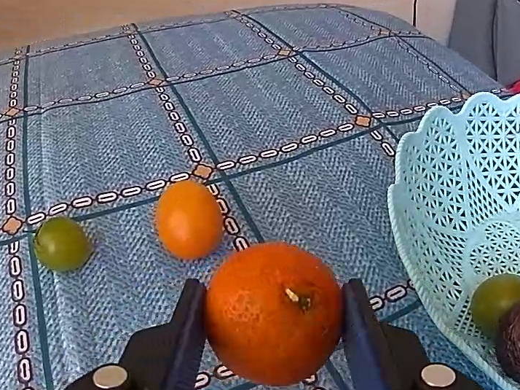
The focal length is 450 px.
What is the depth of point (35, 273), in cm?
21.7
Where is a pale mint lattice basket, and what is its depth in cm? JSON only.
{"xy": [499, 184], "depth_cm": 27.0}
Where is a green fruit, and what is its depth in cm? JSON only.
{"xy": [499, 293], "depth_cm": 19.1}
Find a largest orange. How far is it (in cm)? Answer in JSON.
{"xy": [273, 299], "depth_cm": 10.4}
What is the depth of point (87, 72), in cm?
38.2
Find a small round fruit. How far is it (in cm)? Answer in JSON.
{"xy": [188, 220], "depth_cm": 22.1}
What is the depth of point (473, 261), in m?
0.240
